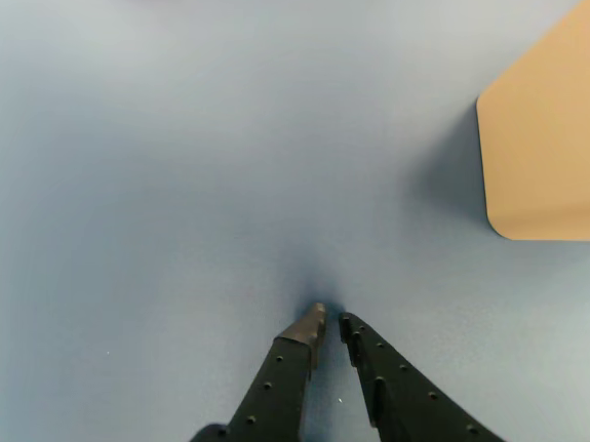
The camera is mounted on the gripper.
Q1. For this image, is the spot at column 548, row 385 less than 10 cm away from the camera? Write 1 for yes and 0 for no.
A1. 0

Q2. The spot at column 573, row 204 further away than the spot at column 125, row 31? Write 1 for yes and 0 for no.
A2. 0

Q3. Please tell me the depth of the spot at column 411, row 119 as seen from the camera.
A3. approx. 12.7 cm

Q4. i need the depth for the spot at column 41, row 121
A4. approx. 12.9 cm

Q5. Could you estimate how far the spot at column 202, row 89 is from the camera?
A5. approx. 12.8 cm

Q6. Depth estimate for the spot at column 116, row 36, please.
A6. approx. 13.1 cm

